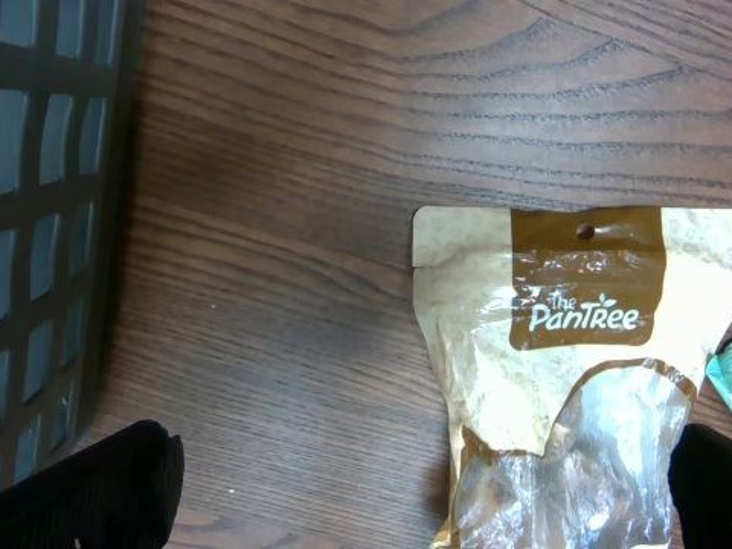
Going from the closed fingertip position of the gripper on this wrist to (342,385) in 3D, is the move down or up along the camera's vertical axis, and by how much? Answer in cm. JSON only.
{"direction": "down", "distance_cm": 2.1}

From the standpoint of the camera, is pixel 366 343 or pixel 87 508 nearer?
pixel 87 508

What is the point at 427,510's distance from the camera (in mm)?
268

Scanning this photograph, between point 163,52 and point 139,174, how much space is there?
53mm

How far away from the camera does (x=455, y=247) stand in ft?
0.715

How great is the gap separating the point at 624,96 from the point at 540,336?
11.0cm

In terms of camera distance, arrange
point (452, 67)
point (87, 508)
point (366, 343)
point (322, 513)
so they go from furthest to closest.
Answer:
1. point (322, 513)
2. point (366, 343)
3. point (452, 67)
4. point (87, 508)

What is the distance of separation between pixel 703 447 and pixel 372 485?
0.211 metres

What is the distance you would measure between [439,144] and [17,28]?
147mm

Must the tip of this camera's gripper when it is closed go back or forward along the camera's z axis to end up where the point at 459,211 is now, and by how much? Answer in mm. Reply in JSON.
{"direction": "forward", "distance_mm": 126}

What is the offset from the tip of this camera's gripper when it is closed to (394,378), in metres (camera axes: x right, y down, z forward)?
(0.007, 0.018, 0.153)

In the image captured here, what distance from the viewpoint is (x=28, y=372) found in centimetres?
17.2

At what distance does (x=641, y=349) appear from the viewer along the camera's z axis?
22.0 centimetres

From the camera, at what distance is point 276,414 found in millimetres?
257

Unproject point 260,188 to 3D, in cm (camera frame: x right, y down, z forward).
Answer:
(-4.7, -3.8, 22.6)

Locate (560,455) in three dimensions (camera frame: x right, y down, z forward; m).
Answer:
(0.091, 0.085, 0.224)

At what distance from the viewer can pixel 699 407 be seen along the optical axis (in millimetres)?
242

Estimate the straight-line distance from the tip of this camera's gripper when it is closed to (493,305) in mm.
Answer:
125

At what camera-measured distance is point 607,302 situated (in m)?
0.210

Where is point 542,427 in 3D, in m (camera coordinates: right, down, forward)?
(0.081, 0.070, 0.220)

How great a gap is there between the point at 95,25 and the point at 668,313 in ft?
0.808

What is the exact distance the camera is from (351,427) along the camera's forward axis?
0.256m

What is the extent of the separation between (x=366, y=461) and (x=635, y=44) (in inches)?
9.23

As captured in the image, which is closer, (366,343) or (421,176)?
(421,176)

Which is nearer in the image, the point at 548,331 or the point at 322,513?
the point at 548,331

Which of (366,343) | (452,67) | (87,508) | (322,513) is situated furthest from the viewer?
(322,513)

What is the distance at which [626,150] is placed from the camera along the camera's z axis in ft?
0.690
